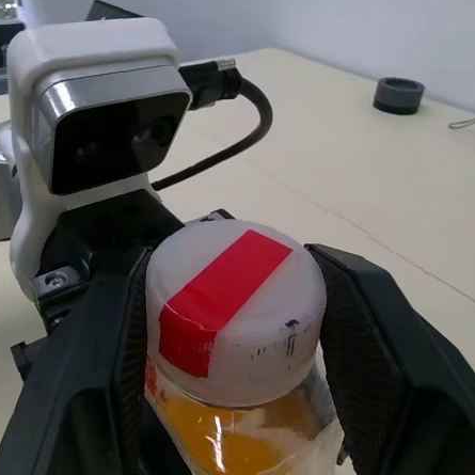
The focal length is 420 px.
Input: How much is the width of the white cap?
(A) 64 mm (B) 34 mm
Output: B
